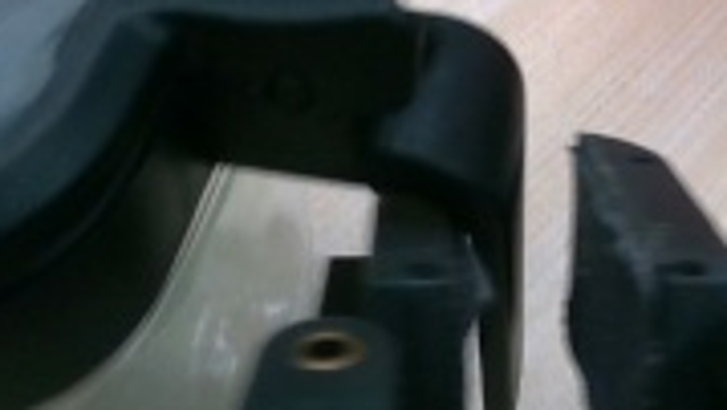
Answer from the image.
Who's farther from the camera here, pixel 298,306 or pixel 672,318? pixel 298,306
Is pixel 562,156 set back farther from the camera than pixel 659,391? Yes.
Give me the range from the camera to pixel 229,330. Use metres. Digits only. 0.138
